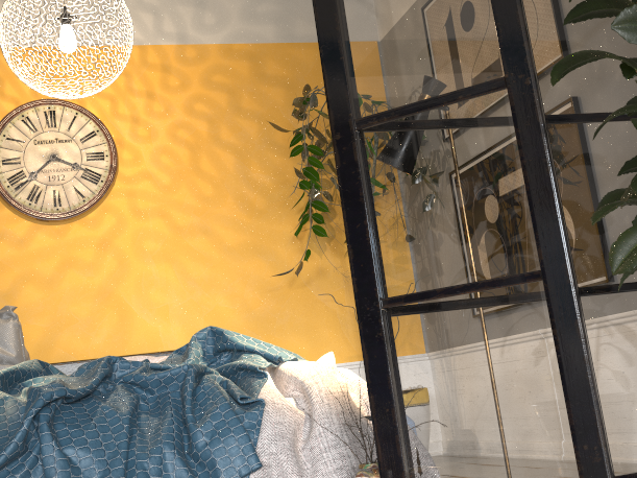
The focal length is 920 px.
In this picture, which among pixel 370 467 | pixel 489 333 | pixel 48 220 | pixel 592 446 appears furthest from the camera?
pixel 48 220

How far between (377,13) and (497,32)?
399 millimetres

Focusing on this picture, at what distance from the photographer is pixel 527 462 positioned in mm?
2511

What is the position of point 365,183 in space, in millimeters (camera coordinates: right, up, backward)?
(142, 170, -2807)

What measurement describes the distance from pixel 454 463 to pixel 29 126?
351 cm

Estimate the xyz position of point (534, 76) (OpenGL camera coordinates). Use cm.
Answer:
(60, 45, -258)

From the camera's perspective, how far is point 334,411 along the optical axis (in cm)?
310

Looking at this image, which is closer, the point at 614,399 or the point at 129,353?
the point at 614,399

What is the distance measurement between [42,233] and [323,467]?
278cm

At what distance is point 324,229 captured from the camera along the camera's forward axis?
5.64 metres

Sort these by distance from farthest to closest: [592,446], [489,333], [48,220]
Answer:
[48,220] → [489,333] → [592,446]

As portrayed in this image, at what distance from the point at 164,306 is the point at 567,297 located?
3177 millimetres

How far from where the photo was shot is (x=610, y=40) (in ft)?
10.6

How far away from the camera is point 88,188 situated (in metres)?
5.22

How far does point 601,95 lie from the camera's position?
3181mm

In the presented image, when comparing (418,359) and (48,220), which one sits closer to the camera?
(418,359)

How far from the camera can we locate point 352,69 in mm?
2862

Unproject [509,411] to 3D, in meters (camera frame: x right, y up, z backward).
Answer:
(0.52, -0.47, -2.54)

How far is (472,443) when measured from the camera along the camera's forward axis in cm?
258

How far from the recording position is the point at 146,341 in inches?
204

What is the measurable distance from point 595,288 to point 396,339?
74cm

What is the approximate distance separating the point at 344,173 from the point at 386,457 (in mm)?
847

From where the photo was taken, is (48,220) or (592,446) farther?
(48,220)
